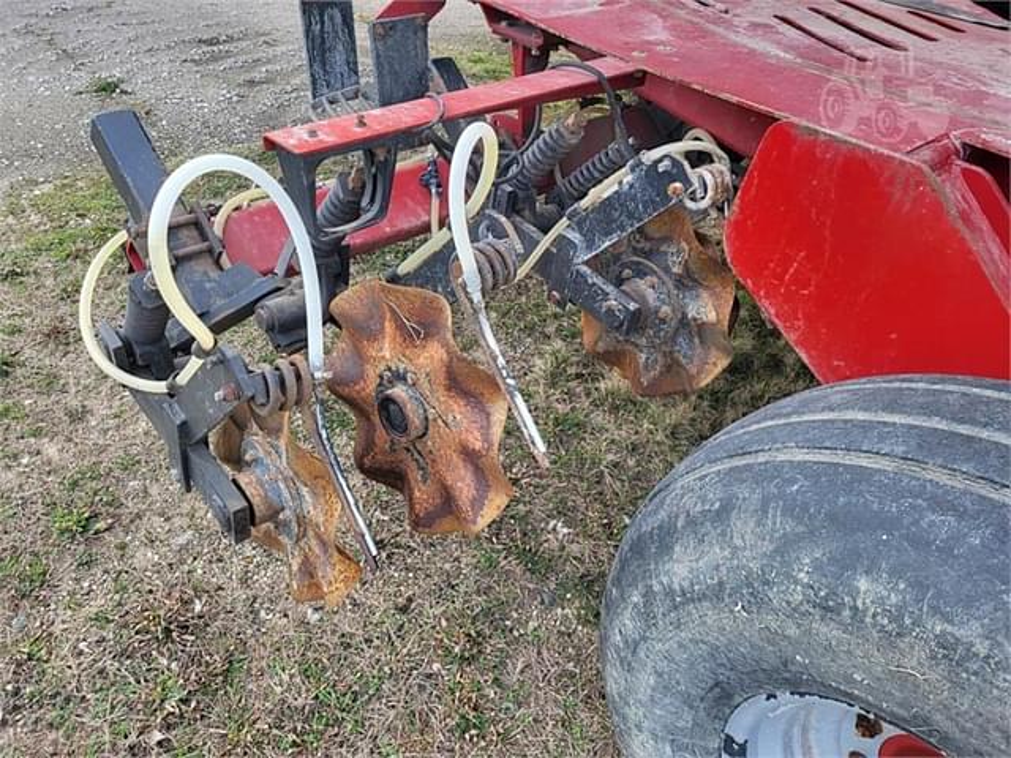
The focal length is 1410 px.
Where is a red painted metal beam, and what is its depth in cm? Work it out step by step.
Position in the image: (451, 103)
Opposite edges: (264, 144), (634, 68)
Size in the image = sqrt((634 - 264)**2 + (144 - 68)**2) = 378 px
Real size ~ 75.3 cm
Distance = focal length * real size / size in the image = 1410 * 75.3 / 378 = 280.9 cm
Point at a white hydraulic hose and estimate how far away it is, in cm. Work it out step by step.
Position in the image: (473, 273)
Opposite edges: (460, 135), (542, 466)
Size in the image = sqrt((542 - 460)**2 + (466 - 135)**2) = 341 px
Real size ~ 66.1 cm
Distance = focal length * real size / size in the image = 1410 * 66.1 / 341 = 273.3 cm
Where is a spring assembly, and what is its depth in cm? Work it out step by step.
Position in the image: (548, 152)
Opposite edges: (515, 187), (582, 114)
Size in the image = sqrt((582 - 515)**2 + (187 - 114)**2) = 99 px
Real size ~ 21.9 cm
Distance = focal length * real size / size in the image = 1410 * 21.9 / 99 = 311.9 cm
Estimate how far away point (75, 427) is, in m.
3.933
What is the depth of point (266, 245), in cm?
322.5
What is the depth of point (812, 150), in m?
2.454
